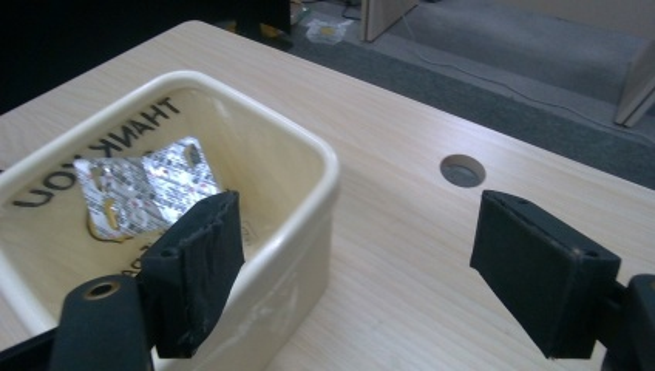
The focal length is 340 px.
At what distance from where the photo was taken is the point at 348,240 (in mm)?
324

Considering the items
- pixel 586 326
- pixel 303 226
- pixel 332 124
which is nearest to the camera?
pixel 586 326

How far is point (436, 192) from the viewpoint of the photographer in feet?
1.169

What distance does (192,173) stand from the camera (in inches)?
9.45

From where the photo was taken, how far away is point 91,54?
1073 mm

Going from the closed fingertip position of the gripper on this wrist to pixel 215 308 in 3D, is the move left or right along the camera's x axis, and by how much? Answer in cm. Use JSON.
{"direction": "left", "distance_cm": 3.5}

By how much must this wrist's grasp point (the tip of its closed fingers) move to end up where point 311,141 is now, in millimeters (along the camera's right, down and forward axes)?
(-18, -32, 82)

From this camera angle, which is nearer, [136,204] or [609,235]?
[136,204]

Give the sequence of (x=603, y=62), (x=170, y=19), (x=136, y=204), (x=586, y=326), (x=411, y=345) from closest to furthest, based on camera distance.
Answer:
1. (x=586, y=326)
2. (x=136, y=204)
3. (x=411, y=345)
4. (x=170, y=19)
5. (x=603, y=62)

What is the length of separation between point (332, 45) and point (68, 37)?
1.114 m

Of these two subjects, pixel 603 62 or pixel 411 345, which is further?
pixel 603 62

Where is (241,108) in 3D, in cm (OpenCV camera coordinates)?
(-5.6, -5.0, 22.1)

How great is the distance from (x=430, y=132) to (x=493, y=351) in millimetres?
249

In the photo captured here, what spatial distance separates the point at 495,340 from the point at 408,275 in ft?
0.269

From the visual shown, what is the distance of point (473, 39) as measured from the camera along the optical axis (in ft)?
5.719

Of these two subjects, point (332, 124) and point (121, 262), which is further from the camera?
point (332, 124)

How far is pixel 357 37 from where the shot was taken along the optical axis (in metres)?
1.758

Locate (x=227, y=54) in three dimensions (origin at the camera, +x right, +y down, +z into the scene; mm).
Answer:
(-157, -207, 531)

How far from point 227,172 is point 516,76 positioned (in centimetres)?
166.0

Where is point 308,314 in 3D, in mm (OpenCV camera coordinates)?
(-16, 108, 281)

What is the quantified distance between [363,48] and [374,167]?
1.485 m

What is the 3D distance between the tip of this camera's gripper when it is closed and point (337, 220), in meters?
0.228

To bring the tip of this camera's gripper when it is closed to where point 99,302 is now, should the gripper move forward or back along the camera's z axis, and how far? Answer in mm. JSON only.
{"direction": "back", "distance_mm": 55}

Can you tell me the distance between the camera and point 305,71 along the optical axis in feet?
1.634

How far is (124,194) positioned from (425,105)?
36.4 cm

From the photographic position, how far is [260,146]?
0.240 metres

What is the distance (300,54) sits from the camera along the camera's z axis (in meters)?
1.668
